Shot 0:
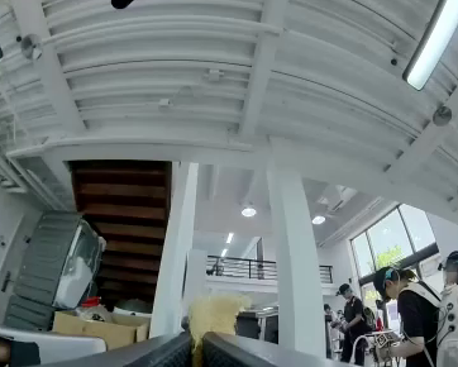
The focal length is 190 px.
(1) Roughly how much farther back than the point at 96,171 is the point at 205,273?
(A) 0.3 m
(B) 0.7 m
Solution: A
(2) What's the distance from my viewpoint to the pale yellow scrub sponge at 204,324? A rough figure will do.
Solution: 0.1 m
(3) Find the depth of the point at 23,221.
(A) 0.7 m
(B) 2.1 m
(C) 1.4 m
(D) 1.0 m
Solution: B
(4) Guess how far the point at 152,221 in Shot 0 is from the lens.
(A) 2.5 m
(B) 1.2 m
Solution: A
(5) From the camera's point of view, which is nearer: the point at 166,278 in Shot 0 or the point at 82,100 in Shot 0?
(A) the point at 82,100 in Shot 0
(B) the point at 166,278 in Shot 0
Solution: B
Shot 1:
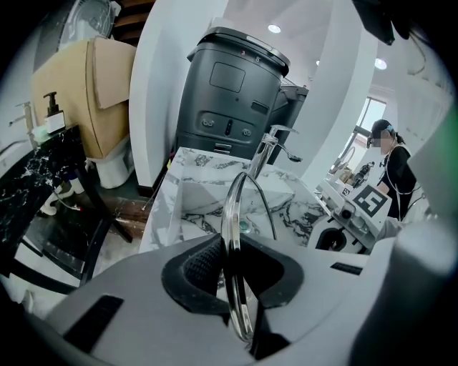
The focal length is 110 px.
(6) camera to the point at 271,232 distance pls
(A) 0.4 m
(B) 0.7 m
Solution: A
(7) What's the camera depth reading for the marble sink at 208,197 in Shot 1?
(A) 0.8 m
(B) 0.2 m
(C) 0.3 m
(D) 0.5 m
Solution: C
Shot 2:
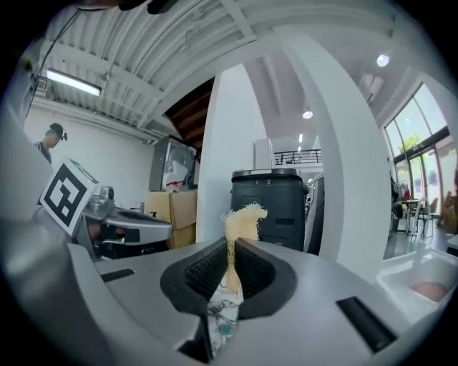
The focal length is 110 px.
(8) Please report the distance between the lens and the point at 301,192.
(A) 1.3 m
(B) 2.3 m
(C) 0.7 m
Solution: C
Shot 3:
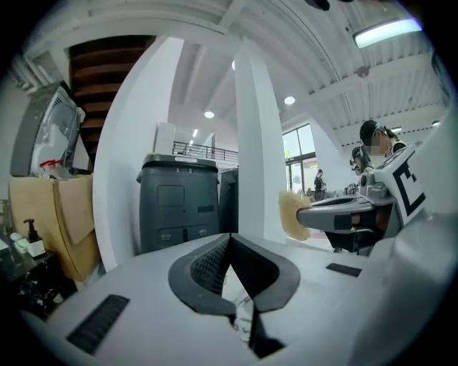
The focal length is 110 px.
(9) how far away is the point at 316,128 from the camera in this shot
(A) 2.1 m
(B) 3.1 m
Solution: B
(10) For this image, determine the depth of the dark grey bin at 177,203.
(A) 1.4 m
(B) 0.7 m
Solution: B
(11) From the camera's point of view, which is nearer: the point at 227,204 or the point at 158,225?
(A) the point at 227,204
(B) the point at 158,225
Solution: B
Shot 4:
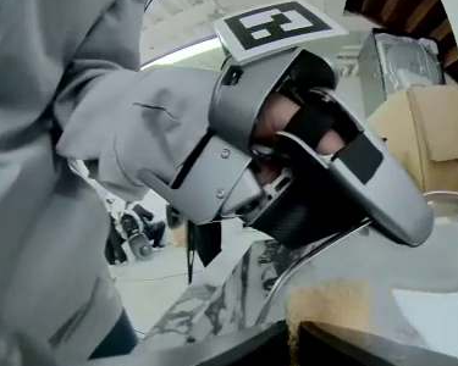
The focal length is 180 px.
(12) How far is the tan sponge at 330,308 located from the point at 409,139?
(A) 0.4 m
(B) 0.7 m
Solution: B
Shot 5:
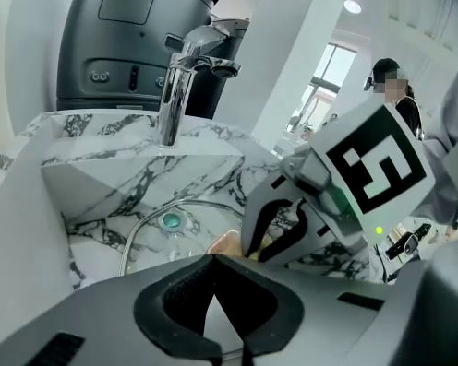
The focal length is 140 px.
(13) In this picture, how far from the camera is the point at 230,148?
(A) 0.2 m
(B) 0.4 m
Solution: B
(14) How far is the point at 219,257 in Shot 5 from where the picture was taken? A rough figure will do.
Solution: 0.1 m
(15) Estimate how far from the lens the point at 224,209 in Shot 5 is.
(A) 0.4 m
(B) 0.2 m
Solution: A
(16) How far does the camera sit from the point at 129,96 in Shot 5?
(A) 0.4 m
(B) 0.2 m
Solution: A
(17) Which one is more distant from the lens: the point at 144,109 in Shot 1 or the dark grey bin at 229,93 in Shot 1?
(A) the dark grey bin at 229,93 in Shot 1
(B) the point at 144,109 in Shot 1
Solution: A
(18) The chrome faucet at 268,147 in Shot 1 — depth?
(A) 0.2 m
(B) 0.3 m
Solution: B
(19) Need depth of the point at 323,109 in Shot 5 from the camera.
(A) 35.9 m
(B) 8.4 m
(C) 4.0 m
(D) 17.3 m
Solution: C
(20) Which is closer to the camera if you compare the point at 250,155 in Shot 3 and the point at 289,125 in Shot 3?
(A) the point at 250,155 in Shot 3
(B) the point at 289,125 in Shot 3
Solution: A
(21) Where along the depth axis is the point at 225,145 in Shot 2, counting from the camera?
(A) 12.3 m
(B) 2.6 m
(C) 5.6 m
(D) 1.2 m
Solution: D
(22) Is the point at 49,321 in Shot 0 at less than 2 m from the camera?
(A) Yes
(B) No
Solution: A
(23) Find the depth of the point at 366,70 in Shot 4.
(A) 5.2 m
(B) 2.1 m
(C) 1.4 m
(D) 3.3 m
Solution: C
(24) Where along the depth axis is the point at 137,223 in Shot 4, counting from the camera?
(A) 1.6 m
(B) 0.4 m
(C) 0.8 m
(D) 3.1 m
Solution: D
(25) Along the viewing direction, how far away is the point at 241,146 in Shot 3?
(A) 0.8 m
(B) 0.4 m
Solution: A
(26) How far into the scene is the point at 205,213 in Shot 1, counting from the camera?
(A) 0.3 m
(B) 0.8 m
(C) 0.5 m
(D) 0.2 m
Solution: A
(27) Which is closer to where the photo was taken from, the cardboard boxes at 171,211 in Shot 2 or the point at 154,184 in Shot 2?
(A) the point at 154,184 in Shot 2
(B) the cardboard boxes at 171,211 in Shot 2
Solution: B
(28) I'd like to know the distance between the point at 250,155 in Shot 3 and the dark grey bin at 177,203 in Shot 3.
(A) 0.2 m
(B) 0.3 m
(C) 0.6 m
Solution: C
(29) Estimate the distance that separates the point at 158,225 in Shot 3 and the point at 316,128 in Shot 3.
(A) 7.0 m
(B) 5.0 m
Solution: B
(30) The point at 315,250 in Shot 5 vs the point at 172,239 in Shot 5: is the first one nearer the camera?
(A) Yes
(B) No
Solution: A
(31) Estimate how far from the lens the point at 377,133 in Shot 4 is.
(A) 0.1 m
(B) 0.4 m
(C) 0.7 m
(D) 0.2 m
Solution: C
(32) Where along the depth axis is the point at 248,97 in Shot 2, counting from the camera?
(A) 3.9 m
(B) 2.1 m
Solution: B
